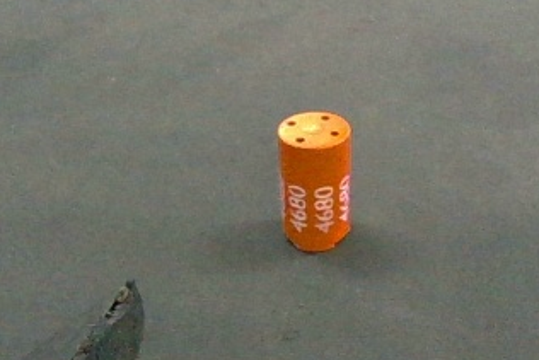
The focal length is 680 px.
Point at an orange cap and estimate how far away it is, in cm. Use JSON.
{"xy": [316, 139], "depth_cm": 41.1}
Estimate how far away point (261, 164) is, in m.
0.54
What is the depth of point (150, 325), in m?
0.39
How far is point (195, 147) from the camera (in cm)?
56.0
